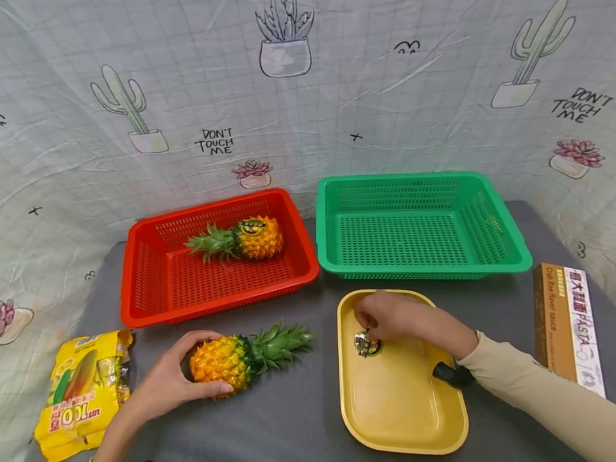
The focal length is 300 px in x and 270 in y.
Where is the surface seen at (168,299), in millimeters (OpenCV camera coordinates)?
(-288, 156, 603)

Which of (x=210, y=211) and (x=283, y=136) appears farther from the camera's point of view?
(x=210, y=211)

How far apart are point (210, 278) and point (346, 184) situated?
0.379 metres

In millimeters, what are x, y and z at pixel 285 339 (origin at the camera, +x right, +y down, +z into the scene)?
(-38, 197, 491)

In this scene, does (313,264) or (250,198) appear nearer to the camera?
(313,264)

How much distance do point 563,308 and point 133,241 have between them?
0.789 m

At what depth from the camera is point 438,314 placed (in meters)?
0.421

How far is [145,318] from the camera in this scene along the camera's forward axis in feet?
1.596

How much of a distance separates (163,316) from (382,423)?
41.6 cm

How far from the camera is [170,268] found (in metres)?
0.655

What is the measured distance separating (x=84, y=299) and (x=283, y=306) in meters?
0.437

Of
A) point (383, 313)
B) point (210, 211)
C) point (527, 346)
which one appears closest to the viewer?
point (383, 313)

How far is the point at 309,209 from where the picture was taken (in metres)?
0.734

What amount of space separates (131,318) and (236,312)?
198 millimetres

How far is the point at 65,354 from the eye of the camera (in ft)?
1.665

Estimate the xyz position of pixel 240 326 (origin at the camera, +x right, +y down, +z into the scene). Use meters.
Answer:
(-0.125, 0.194, 0.543)

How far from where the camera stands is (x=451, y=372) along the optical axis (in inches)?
16.82

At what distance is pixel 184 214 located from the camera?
65.2cm

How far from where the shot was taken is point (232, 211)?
26.09 inches

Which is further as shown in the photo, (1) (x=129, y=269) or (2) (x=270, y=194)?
(2) (x=270, y=194)

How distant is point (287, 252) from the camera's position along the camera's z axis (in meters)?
0.657

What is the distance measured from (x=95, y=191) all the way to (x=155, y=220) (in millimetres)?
130

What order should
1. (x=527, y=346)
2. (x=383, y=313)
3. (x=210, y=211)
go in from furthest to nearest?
(x=210, y=211), (x=527, y=346), (x=383, y=313)
